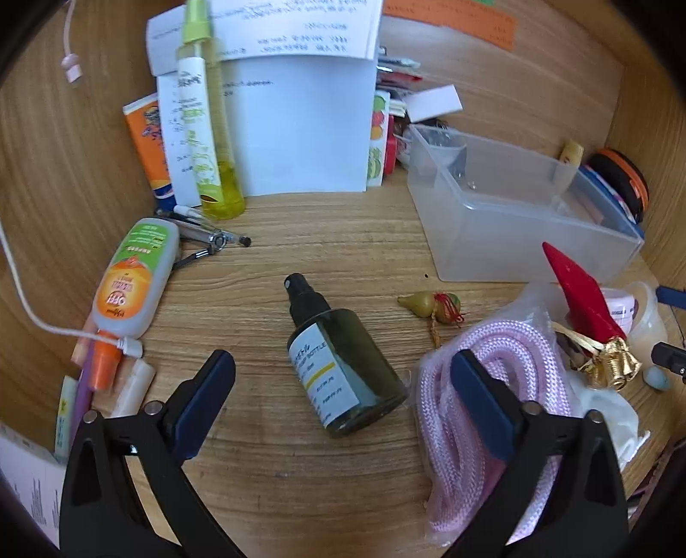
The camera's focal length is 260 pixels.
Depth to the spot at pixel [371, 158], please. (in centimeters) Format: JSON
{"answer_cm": 26}
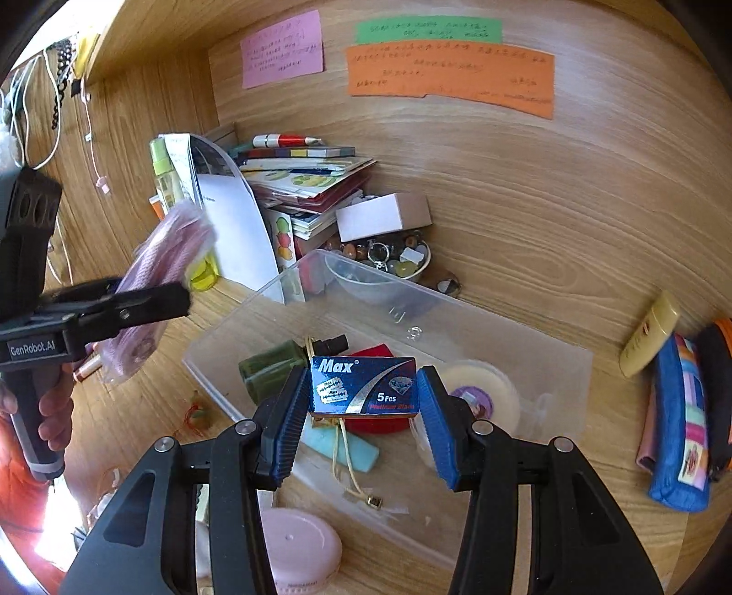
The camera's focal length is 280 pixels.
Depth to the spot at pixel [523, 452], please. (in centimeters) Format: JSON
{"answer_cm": 6}
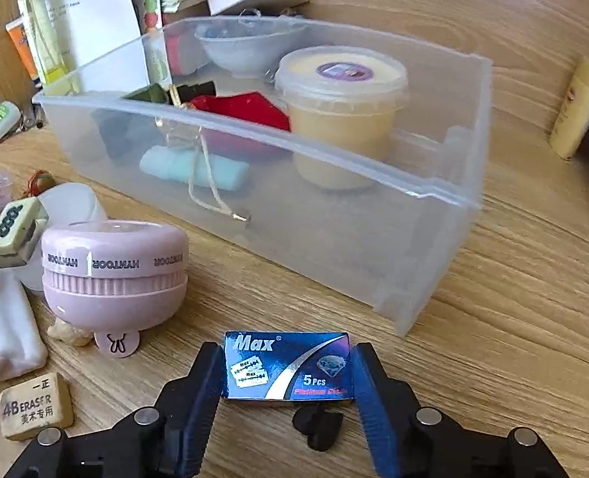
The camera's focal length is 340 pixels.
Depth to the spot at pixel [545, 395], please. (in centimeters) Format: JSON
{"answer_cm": 11}
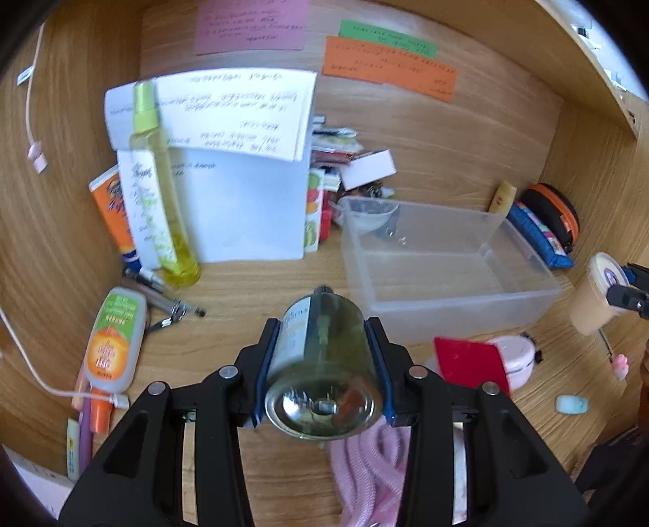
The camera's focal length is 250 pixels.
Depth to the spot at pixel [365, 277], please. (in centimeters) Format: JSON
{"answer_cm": 19}
